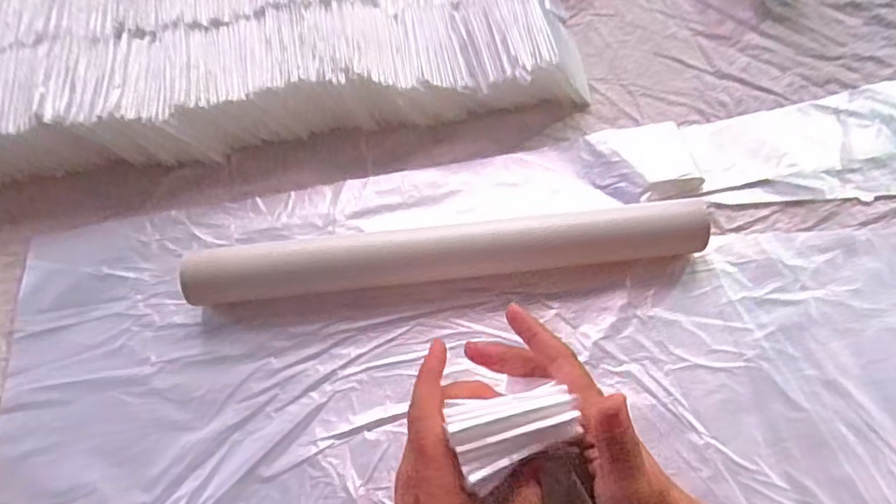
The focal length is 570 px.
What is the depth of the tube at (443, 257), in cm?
40.8
